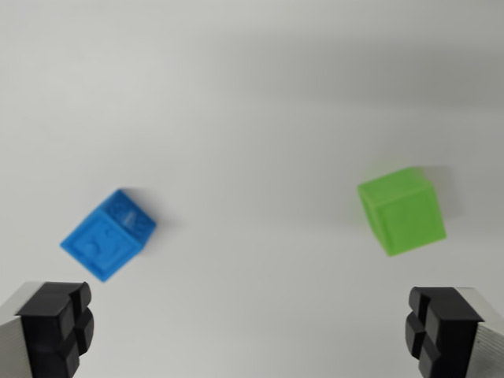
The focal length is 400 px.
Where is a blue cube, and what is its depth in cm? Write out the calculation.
Pixel: (108, 235)
Edge pixels: (88, 215), (131, 258)
Size in the image = √((131 − 88)² + (258 − 215)²) = 61 px
Physical size ≈ 5.4 cm
Distance = focal length × physical size / size in the image = 400 × 5.4 / 61 = 35.4 cm
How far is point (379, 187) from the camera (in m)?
0.375
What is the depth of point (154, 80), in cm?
36.6
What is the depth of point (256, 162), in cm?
39.0
